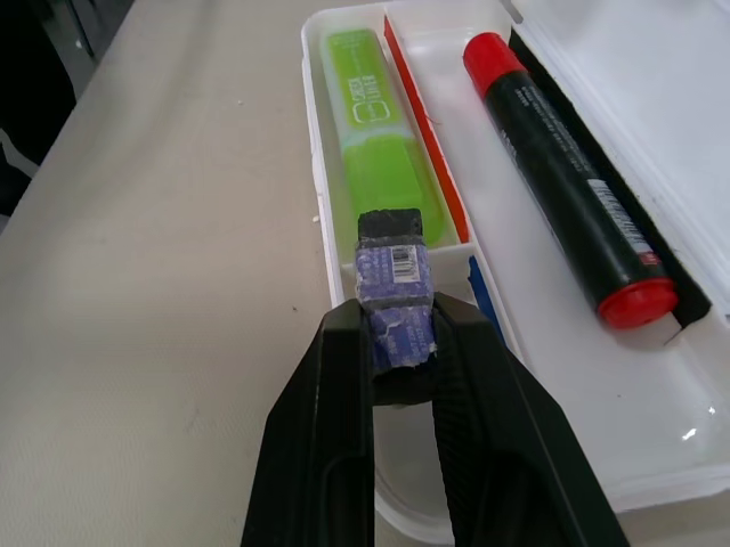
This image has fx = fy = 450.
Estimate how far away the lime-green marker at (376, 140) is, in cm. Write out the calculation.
True size ≈ 2.3 cm
Edges: (341, 151), (411, 130)
Size in pixels = √((411 − 341)² + (151 − 130)²) = 73 px
Depth = focal length × true size ÷ size in pixels = 450 × 2.3 ÷ 73 = 14.2 cm
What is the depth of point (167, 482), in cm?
11.1
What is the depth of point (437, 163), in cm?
14.5
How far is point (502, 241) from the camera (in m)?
0.14
